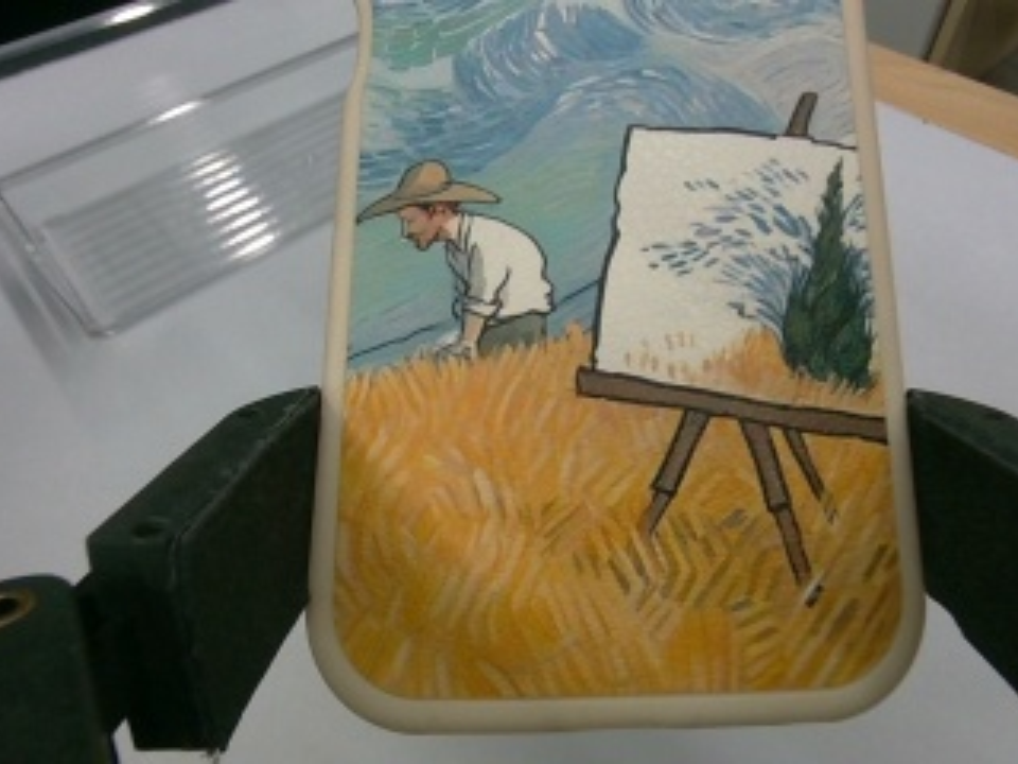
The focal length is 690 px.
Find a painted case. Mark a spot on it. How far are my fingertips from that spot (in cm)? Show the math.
Where the fingertips would meet: at (603, 421), depth ≈ 11.2 cm
Painted case: at (612, 552), depth ≈ 8.1 cm
Ahead = object depth - fingertip depth = 8.1 - 11.2 = -3.1 cm
Right of the fingertips ≈ -0.1 cm
Down from the fingertips ≈ 1.3 cm
Distance = sqrt(ahead^2 + right^2 + down^2) = sqrt((-3.1)^2 + (-0.1)^2 + 1.3^2) = 3.4 cm
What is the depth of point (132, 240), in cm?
29.6
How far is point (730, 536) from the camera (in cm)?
8.1
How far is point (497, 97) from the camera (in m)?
0.092
